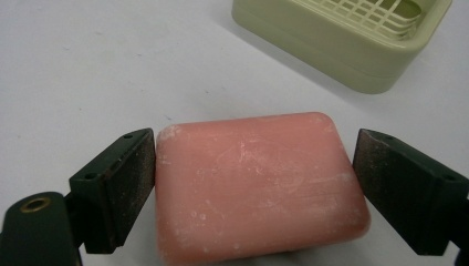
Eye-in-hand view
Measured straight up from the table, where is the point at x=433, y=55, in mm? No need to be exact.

It's 0 millimeters up.

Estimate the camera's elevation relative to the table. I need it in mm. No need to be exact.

The camera is at 114 millimeters.

